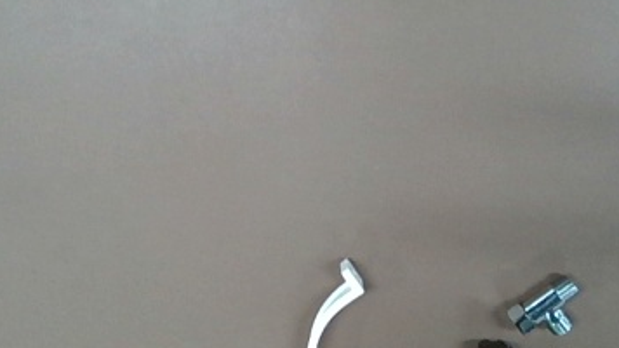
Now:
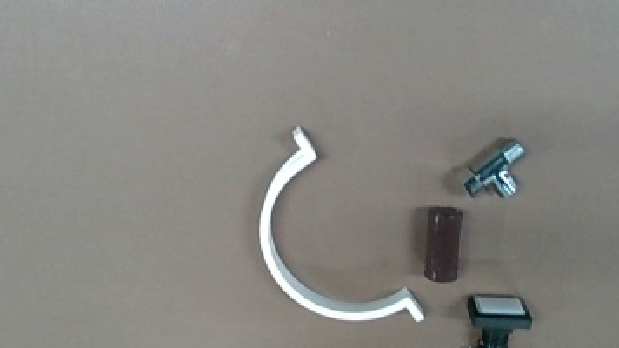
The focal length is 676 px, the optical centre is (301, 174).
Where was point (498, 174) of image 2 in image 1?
[551, 313]
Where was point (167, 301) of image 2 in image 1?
out of view
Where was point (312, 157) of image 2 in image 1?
[359, 291]
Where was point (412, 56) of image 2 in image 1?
[462, 191]
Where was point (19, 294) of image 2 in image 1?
out of view
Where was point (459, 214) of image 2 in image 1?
out of view
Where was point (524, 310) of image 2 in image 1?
out of view
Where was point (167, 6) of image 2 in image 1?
[217, 139]
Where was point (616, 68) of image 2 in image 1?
out of view
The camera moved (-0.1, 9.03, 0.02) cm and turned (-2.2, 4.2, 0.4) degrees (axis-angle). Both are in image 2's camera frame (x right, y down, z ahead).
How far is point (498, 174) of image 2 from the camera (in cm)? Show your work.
Match in image 1: (551, 313)
Lens distortion: small
Without the rotation = (551, 313) rotated by (2.2, -4.2, -0.4) degrees = (495, 282)
Parallax in y = 282 − 174 = 108 px
Pixels from centre = 282 − 174 = 108 px
Depth = (focal length × move down − pixels from centre × move ahead) ÷ parallax = (676 × 9.03 − 108 × 0.02) ÷ 108 = (6104.28 − 2.16) ÷ 108 = 6102.12 ÷ 108 = 56.5 cm
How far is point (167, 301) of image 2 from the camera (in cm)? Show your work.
Match in image 1: out of view, so can't triangulate
Depth ≈ 62.5 cm
